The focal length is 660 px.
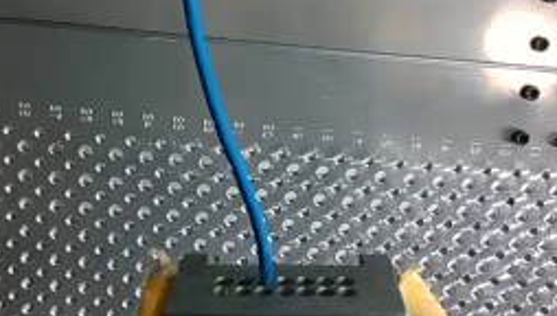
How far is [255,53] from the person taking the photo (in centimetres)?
42.8

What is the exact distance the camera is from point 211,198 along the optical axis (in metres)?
0.452

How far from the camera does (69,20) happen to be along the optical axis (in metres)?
0.422

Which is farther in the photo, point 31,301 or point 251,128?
point 31,301

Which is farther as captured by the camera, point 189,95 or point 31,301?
point 31,301

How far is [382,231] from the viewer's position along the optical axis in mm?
459

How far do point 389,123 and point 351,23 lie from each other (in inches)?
2.75

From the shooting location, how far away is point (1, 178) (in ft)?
1.465

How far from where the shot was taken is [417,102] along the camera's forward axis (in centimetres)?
43.7

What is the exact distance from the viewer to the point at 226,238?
45.9 centimetres

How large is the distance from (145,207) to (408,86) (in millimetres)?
195

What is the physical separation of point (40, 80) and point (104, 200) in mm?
89

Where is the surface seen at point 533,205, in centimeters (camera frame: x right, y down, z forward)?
(17.6, 3.3, 45.6)

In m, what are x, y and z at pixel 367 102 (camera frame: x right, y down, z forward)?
(0.058, -0.036, 0.437)

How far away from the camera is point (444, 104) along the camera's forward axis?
0.438 metres

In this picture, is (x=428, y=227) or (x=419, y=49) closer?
(x=419, y=49)

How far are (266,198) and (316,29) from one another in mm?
117
